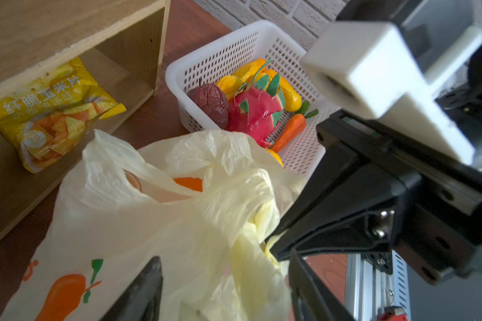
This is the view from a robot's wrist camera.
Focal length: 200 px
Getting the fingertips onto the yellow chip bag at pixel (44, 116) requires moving 223 millimeters left, 9 millimeters up and 183 millimeters forward.
